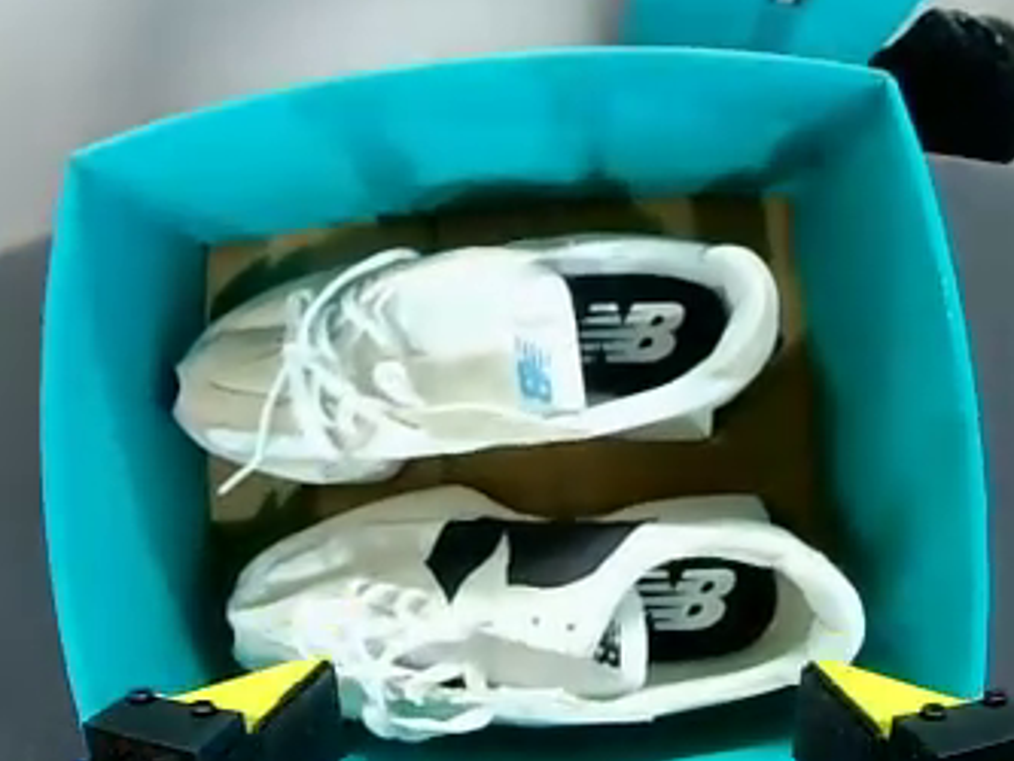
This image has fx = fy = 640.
**Question:** Give your best guess for how wide the tongue near (482, 318) is. Measure in cm. Roughly is fine. Spell it out.
**Answer:** Seven centimetres

**Question:** Which is closer: the shoe near (461, 613), the dark insole near (653, 327)?
**Answer:** The shoe

